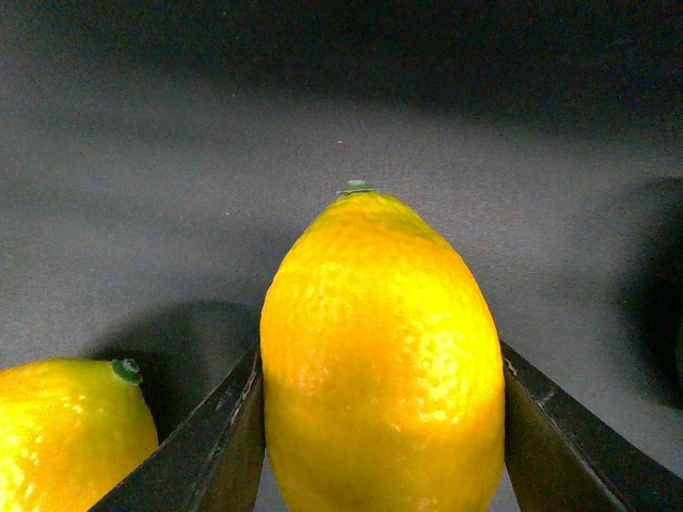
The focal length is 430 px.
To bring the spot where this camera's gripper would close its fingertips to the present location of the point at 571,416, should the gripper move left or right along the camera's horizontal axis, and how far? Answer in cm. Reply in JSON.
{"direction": "right", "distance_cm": 3.0}

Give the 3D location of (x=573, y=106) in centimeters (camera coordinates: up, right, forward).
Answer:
(4.7, 7.0, 12.8)

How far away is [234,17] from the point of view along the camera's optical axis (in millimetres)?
130

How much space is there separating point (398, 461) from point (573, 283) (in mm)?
91

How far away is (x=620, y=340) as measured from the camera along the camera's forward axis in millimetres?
131

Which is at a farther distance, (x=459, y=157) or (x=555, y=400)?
(x=459, y=157)

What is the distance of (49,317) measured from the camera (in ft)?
0.453

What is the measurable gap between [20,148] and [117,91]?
3.7 cm

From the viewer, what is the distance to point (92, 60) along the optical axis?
13.3cm

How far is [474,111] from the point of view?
12.9 centimetres

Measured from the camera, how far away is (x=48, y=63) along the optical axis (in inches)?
5.26

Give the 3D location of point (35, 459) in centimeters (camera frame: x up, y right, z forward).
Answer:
(-4.4, -6.9, 9.4)

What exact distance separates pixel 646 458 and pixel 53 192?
16.5cm

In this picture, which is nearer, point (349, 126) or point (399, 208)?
point (399, 208)

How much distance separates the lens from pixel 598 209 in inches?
5.08

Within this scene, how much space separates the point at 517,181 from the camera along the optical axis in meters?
0.130

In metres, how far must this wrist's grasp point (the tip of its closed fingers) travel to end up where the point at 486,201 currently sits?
0.063

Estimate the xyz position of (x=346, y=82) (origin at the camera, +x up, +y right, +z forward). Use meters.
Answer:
(0.055, 0.001, 0.130)

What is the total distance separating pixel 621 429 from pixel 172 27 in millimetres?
189

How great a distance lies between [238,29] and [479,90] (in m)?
0.076

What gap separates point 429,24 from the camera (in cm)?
12.8

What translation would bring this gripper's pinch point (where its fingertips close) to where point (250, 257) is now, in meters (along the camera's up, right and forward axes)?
(0.024, -0.037, 0.034)

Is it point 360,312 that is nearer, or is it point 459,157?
point 360,312

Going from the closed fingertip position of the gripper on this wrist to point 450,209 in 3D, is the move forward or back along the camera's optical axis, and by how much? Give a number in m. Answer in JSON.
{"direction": "forward", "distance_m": 0.031}
